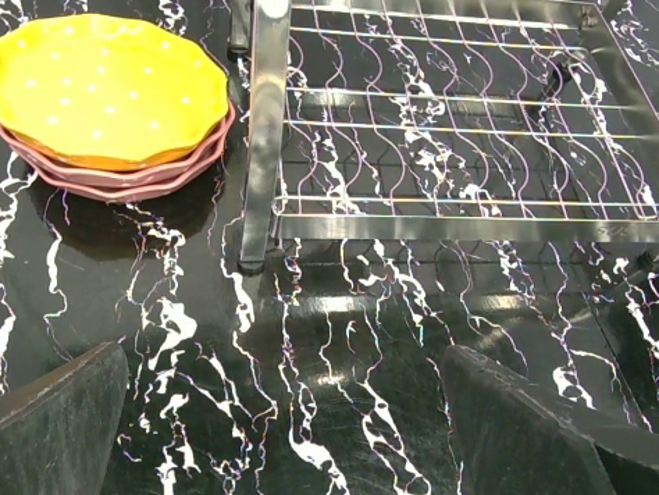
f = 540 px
(1) Which half, top or bottom, does the maroon plate at <113, 180> occupy after the frame is given a three-quarter turn anticlockwise?
Solution: top
(2) If I flick the orange plate at <106, 89> sideways toward whichever left-or-right border of the image is closest, does it go right or left?
Solution: left
(3) If the maroon plate at <113, 180> were pushed a little toward the right edge of the frame, would it get farther from the centre?
Solution: no
